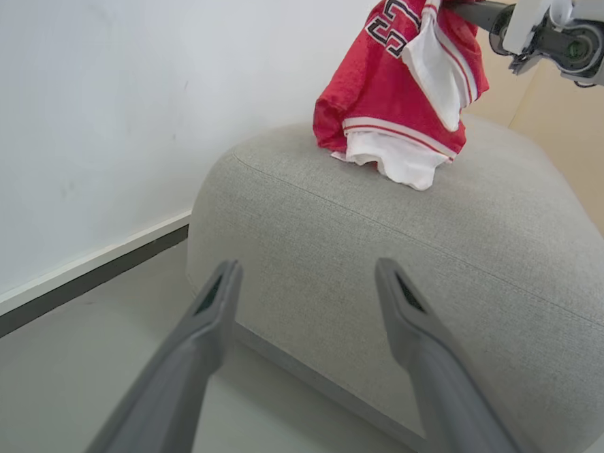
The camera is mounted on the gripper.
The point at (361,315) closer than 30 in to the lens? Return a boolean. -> true
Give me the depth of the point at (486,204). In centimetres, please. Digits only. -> 39.9
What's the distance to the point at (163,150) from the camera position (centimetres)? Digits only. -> 61.9
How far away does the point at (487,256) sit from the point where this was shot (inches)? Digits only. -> 13.4
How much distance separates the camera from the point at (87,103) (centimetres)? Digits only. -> 46.2
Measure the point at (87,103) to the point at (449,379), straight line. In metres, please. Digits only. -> 0.555
